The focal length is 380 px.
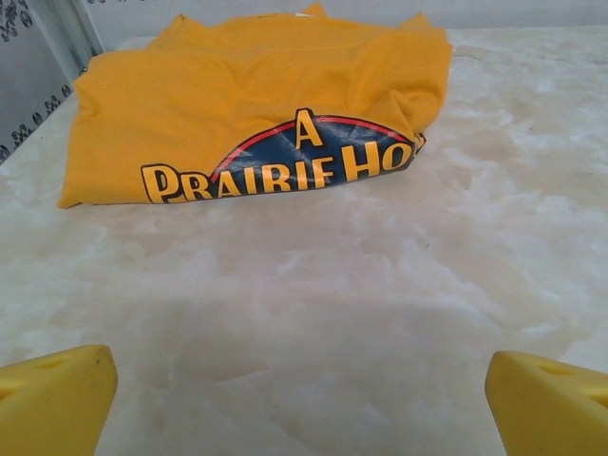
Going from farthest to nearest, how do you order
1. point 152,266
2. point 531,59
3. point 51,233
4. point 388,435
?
point 531,59 > point 51,233 > point 152,266 > point 388,435

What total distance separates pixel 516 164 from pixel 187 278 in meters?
0.21

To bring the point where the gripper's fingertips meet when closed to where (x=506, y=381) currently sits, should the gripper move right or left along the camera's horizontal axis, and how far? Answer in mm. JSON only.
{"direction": "right", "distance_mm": 48}

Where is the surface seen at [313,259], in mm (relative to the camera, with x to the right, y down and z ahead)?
(8, 15, 197)

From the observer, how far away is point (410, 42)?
0.22m

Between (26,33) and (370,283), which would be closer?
(370,283)

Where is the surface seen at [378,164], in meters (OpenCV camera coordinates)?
(0.047, -0.039, 0.219)

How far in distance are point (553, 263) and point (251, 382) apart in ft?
0.52

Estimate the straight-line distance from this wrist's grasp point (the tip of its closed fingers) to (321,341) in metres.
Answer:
0.07

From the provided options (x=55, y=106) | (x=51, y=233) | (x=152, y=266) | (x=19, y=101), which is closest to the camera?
(x=152, y=266)

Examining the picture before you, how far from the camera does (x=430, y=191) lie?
0.23 m

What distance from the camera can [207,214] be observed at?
0.741ft

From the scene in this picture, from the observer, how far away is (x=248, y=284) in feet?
0.62

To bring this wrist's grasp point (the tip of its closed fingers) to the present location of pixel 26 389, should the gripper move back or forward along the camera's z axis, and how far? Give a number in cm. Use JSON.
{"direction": "back", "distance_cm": 2.4}

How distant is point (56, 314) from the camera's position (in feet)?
0.61

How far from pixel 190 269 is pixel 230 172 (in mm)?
59

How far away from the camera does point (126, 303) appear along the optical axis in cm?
18.7

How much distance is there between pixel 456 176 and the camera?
0.762 ft

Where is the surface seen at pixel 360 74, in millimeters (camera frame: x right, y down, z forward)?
(37, -93, 220)

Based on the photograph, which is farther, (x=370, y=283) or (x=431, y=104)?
(x=431, y=104)

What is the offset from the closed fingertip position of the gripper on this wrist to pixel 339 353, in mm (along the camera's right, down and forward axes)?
(17, 19, 69)

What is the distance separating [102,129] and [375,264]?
0.18 m

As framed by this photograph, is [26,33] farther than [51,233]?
Yes

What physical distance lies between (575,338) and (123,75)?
28.1cm

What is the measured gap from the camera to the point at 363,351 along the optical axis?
0.532 feet

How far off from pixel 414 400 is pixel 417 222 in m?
0.10

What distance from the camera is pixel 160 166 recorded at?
0.21 metres
